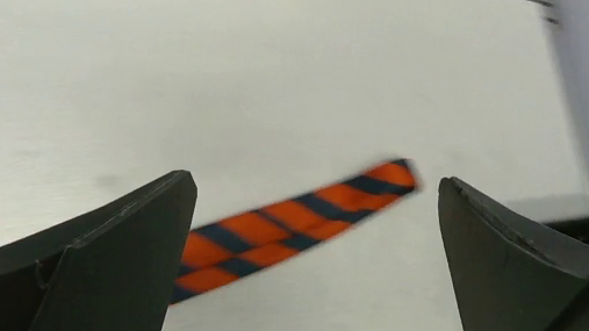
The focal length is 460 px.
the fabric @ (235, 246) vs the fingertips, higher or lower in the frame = lower
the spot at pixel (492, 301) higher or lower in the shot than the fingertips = lower
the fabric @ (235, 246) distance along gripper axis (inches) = 3.8
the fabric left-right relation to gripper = left
